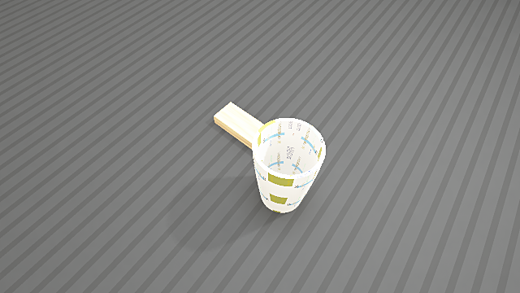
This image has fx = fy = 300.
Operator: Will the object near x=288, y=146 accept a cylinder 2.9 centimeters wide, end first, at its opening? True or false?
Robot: true
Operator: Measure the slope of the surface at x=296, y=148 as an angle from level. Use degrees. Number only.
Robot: 85
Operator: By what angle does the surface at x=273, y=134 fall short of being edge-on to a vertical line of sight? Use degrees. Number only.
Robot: 3
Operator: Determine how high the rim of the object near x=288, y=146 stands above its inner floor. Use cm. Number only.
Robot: 9.7
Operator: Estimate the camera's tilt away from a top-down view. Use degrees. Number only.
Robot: 34
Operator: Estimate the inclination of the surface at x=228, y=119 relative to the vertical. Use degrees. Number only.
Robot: 89
